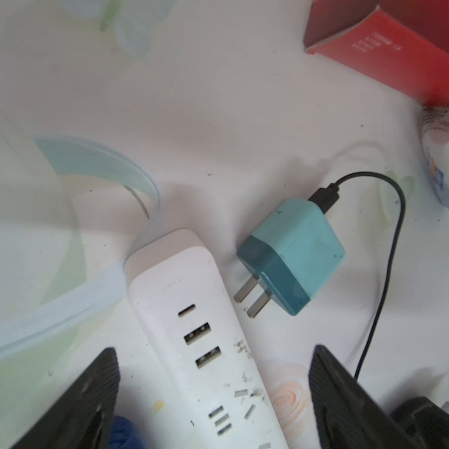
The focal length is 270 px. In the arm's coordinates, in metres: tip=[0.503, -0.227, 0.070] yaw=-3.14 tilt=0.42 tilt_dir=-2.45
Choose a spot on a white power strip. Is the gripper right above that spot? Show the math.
White power strip: at (178, 297)
Spot straight below the gripper: (195, 314)
Offset right in the image ~ -0.008 m
Offset up in the image ~ 0.010 m
Image right, in the arm's axes = (cos(yaw), sin(yaw)) = (cos(-3.14), sin(-3.14)) = (-1.000, -0.002)
Image up, in the arm's axes = (-sin(yaw), cos(yaw)) = (0.002, -1.000)
Move = offset right * image right + offset up * image up = -0.008 * (-1.000, -0.002) + 0.010 * (0.002, -1.000) = (0.008, -0.010) m
New position = tip + move = (0.503, -0.227) + (0.008, -0.010) = (0.511, -0.237) m
Length of the move = sqrt(0.008**2 + (-0.010)**2) = 0.013 m
Lined up (within 0.02 m)? 0.013 < 0.02, so yes
